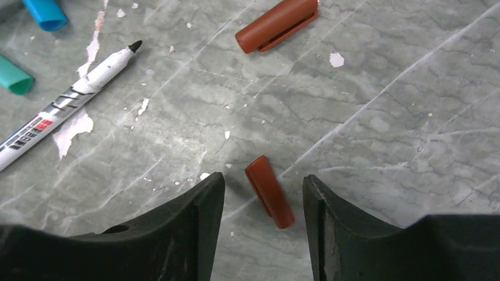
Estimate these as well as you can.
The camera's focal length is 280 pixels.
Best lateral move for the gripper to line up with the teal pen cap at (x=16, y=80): left.
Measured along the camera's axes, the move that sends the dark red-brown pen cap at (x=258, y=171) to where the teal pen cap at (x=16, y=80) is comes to 12.8 centimeters left, 4.8 centimeters up and 0.2 centimeters back.
